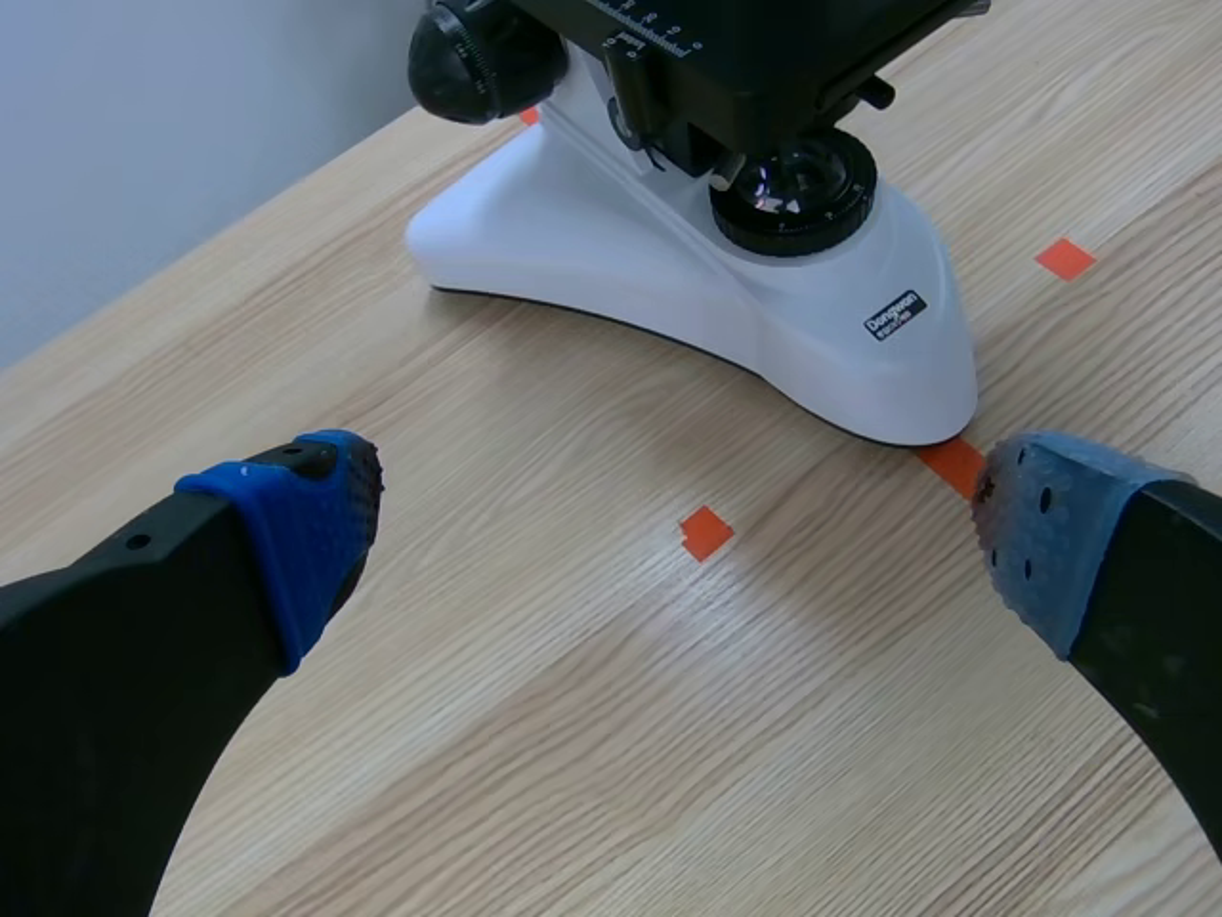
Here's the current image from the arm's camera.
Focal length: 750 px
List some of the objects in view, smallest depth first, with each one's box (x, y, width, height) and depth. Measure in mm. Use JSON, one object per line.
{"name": "orange tape piece", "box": [916, 437, 69, 64], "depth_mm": 309}
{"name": "white and black microscope", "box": [407, 0, 582, 445], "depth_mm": 319}
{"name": "orange tape piece", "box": [680, 506, 53, 56], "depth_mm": 320}
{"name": "orange tape piece", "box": [1037, 239, 59, 42], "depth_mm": 345}

